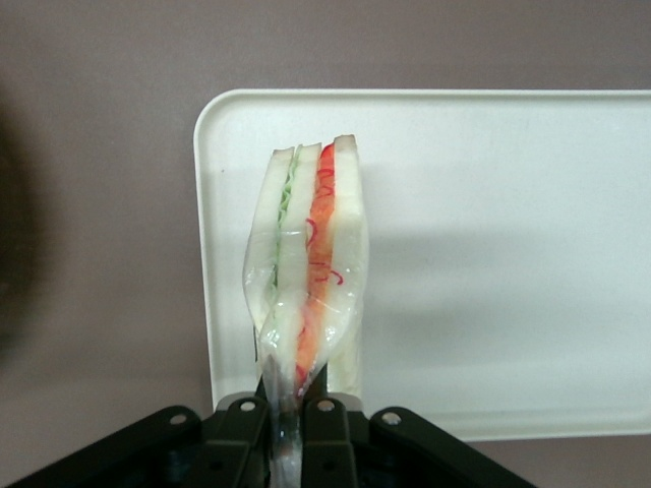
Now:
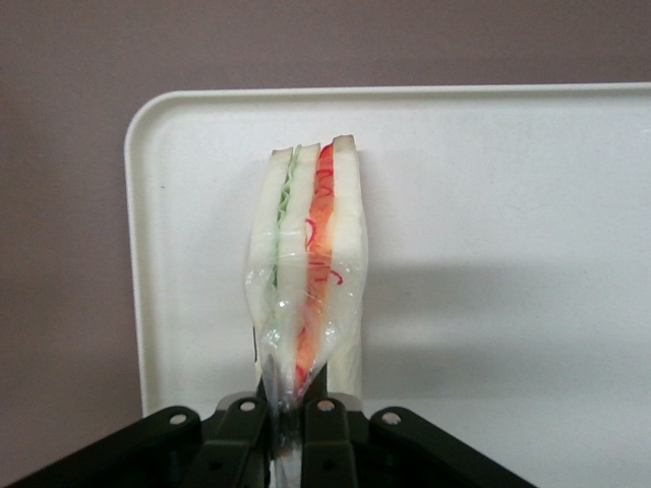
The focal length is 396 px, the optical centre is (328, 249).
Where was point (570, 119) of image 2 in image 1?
[559, 117]
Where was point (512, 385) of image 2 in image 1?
[505, 331]
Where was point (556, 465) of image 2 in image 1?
[536, 391]
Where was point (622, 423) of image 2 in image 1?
[586, 357]
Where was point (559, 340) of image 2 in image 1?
[543, 294]
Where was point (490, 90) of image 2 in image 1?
[498, 93]
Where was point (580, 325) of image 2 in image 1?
[559, 283]
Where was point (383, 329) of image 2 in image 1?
[406, 288]
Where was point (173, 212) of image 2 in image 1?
[232, 193]
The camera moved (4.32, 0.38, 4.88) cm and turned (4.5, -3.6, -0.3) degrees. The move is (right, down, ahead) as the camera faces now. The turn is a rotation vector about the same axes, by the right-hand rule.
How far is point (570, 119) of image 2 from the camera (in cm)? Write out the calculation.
In image 1: (559, 117)
Lens distortion: small
Without the rotation = (559, 117) rotated by (-4.5, 3.6, 0.3) degrees = (588, 148)
Disparity in y = 148 - 119 = 29 px
Pixels from centre = 148 - 249 = -101 px
Depth = (focal length * move down - pixels from centre * move ahead) / disparity = (396 * 0.38 - (-101) * 4.88) / 29 = (150.48 - (-492.88)) / 29 = 643.36 / 29 = 22.2 cm
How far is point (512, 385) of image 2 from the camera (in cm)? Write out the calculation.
In image 1: (505, 331)
Lens distortion: small
Without the rotation = (505, 331) rotated by (-4.5, 3.6, 0.3) degrees = (539, 368)
Disparity in x = 539 - 512 = 27 px
Pixels from centre = 539 - 328 = 211 px
Depth = (focal length * move right - pixels from centre * move ahead) / disparity = (396 * 4.32 - 211 * 4.88) / 27 = (1710.72 - 1029.68) / 27 = 681.04 / 27 = 25.2 cm
